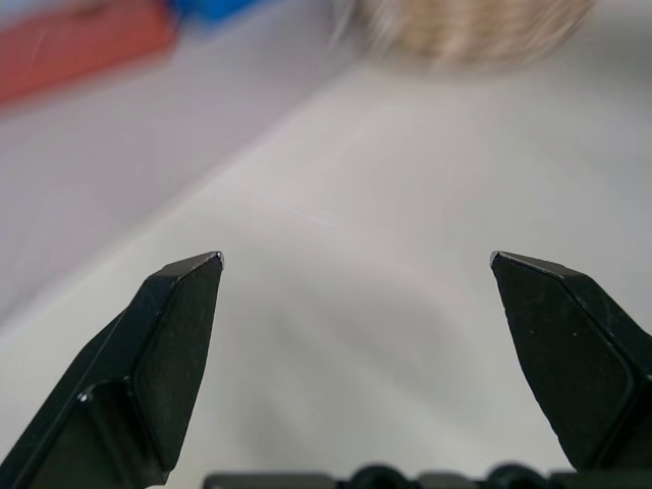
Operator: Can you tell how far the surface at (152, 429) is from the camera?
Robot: 6.3 cm
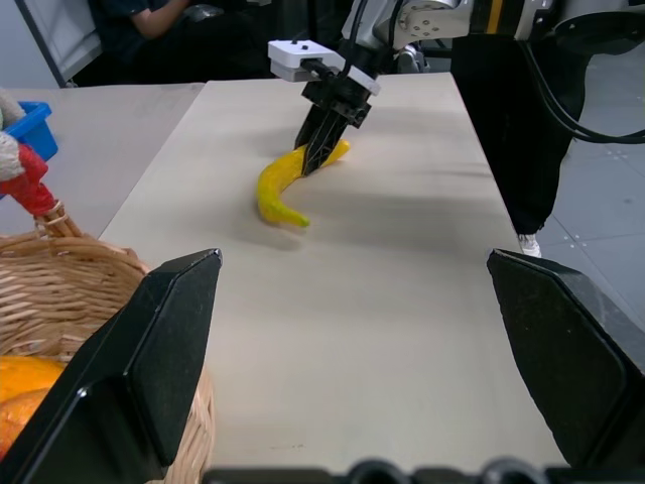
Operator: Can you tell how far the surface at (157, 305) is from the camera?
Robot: 6.9 cm
